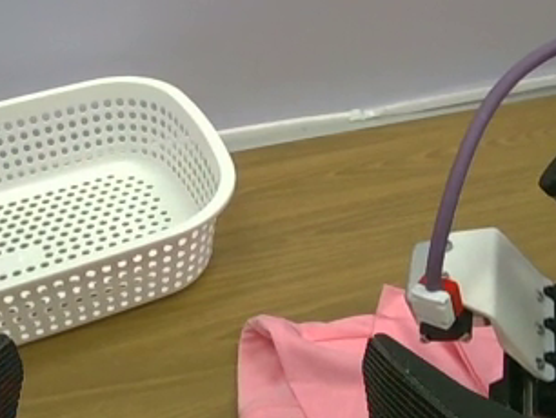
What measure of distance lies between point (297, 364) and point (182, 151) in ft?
0.782

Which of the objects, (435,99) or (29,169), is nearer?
(29,169)

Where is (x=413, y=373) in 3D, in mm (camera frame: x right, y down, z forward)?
(22, 27, 118)

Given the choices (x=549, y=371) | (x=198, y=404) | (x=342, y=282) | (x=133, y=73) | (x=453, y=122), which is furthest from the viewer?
(x=453, y=122)

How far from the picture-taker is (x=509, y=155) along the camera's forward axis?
2.325 feet

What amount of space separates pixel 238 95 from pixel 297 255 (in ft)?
0.703

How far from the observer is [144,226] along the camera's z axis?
62.3 cm

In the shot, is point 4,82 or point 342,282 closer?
point 342,282

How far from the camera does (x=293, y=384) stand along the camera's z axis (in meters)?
0.481

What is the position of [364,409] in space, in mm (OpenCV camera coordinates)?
(58, 135, 476)

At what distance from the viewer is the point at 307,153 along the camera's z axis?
0.714 m

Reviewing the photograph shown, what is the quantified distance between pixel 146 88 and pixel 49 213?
0.472 feet

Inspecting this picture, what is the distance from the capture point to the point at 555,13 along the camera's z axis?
787 mm

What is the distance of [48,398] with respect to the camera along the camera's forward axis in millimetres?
485

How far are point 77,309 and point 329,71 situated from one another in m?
0.379

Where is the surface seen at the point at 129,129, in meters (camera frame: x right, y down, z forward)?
(-0.141, -0.075, 0.675)

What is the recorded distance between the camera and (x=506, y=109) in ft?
2.532

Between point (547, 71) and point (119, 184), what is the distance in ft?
1.611

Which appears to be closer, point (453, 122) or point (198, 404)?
point (198, 404)

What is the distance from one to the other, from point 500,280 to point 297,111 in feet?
1.504

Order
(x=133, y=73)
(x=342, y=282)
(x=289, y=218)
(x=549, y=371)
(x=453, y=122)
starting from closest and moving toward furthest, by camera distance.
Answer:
(x=549, y=371) → (x=342, y=282) → (x=289, y=218) → (x=133, y=73) → (x=453, y=122)

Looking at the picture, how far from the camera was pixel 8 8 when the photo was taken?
621 mm

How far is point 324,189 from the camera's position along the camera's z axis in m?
0.669
